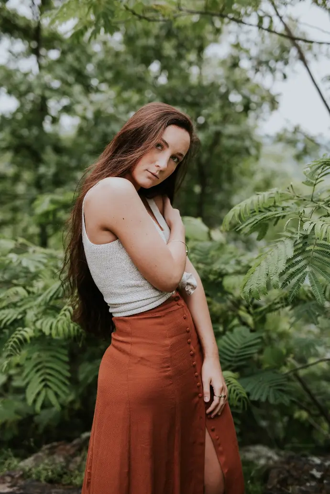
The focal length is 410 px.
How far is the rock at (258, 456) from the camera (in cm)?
283.4
